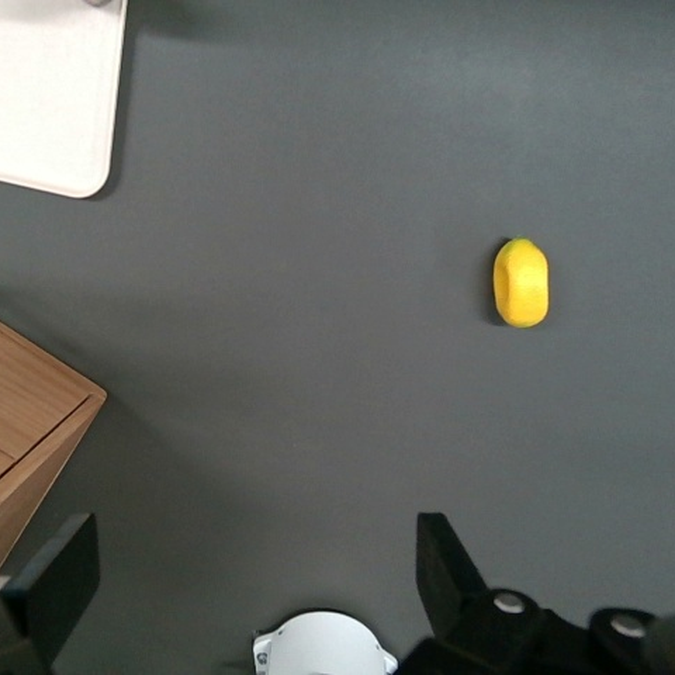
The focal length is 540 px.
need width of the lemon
4.6 cm
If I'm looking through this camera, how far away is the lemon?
49.2 cm
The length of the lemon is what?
8.2 cm
